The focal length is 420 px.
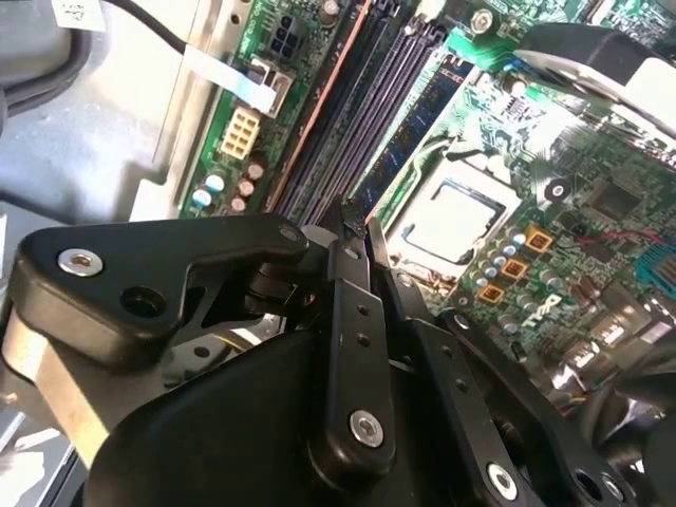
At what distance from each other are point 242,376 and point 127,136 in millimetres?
169

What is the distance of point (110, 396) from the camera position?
0.208 ft

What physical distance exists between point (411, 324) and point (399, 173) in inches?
3.58

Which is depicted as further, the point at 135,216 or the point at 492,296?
the point at 492,296

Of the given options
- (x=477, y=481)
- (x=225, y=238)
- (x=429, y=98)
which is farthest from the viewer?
(x=429, y=98)

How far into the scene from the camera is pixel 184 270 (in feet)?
0.26

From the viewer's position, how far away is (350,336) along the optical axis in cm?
8.2

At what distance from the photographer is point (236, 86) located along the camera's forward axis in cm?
15.2

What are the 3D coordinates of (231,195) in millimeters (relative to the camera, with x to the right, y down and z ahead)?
(-47, -26, 189)

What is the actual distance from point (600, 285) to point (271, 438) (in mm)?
229

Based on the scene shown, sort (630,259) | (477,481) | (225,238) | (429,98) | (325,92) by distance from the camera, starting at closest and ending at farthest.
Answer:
(477,481) → (225,238) → (325,92) → (429,98) → (630,259)

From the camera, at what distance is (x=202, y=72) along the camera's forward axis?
0.500 feet

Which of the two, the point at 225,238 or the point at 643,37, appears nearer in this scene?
the point at 225,238

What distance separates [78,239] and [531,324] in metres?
0.24

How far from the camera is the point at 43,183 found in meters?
0.21

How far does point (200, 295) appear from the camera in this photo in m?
0.09

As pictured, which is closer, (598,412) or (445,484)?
(445,484)

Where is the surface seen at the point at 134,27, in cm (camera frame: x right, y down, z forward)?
(-8.4, -9.4, 17.2)

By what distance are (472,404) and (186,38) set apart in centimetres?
17.7

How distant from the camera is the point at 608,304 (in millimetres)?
230

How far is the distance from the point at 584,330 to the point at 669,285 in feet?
0.18

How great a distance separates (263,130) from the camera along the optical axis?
0.567 ft

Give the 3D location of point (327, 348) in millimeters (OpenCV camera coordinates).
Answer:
(-2, 18, 79)
